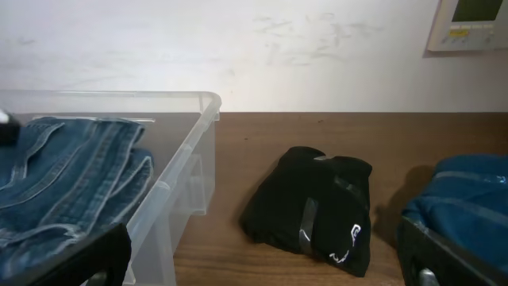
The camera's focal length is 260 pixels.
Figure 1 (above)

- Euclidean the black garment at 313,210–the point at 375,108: 45.0 centimeters
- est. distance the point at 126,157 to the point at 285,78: 40.9 centimeters
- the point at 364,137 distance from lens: 51.5 centimeters
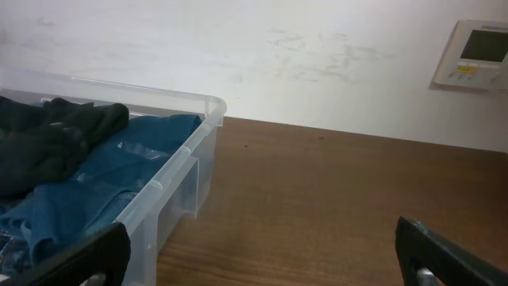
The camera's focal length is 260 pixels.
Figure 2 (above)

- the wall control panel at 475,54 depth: 52.5 centimeters
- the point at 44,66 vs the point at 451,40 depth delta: 11.4 centimeters
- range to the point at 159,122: 32.4 centimeters
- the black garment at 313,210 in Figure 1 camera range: 27.3 centimeters
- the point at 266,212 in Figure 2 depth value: 36.0 centimeters
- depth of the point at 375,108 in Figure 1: 62.4 centimeters
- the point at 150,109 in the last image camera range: 36.5 centimeters
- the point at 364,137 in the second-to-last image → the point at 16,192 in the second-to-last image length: 53.2 centimeters
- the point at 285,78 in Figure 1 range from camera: 59.4 centimeters
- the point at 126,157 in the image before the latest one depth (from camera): 28.9 centimeters
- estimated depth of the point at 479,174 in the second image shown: 51.9 centimeters
